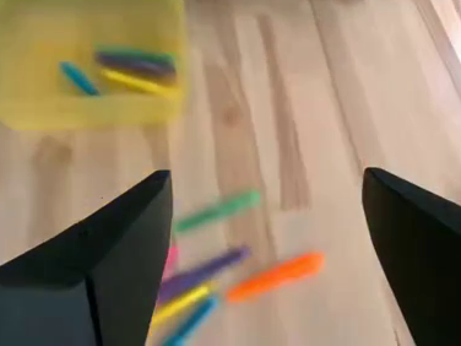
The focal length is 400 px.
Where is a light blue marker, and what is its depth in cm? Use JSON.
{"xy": [195, 317], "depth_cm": 32.3}
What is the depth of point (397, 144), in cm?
41.8
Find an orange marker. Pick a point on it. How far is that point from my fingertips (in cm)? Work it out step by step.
Where the fingertips would meet: pixel (276, 191), depth ≈ 10.9 cm
Orange marker: pixel (304, 265), depth ≈ 35.0 cm
Forward = object depth − fingertip depth = 35.0 − 10.9 = 24.1 cm
Right of the fingertips ≈ 4.8 cm
Down from the fingertips ≈ 10.7 cm
Distance = √(forward² + right² + down²) = √(24.1² + 4.8² + 10.7²) = 26.8 cm
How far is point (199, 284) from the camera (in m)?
0.336
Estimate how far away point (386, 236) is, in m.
0.097
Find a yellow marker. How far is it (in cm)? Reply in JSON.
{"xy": [200, 291], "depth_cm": 33.2}
